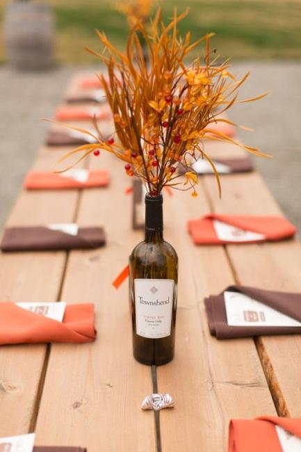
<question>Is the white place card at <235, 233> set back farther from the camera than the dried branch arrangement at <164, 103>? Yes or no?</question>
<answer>yes</answer>
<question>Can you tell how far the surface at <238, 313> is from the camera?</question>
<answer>202.4 cm</answer>
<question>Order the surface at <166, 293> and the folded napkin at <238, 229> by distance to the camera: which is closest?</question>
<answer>the surface at <166, 293></answer>
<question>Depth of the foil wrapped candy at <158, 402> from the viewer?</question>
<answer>175.3 cm</answer>
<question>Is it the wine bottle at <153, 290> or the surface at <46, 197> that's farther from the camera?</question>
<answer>the surface at <46, 197></answer>
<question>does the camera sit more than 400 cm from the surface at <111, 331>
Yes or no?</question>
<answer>no</answer>
